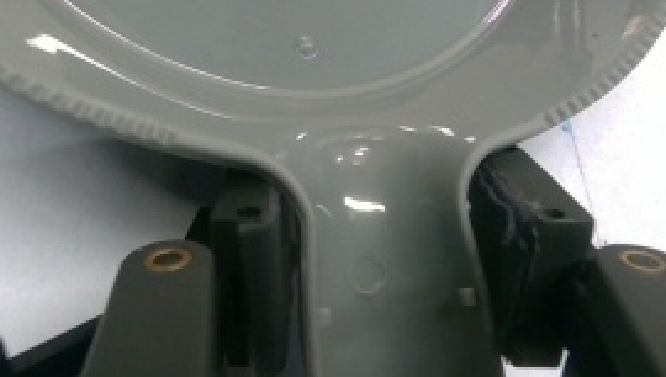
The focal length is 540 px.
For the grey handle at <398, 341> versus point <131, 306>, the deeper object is the grey handle at <398, 341>.
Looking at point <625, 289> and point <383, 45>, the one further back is point <383, 45>.
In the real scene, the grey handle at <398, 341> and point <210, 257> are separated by 3.4 cm, point to point.
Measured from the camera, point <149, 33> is 10.7 cm away.
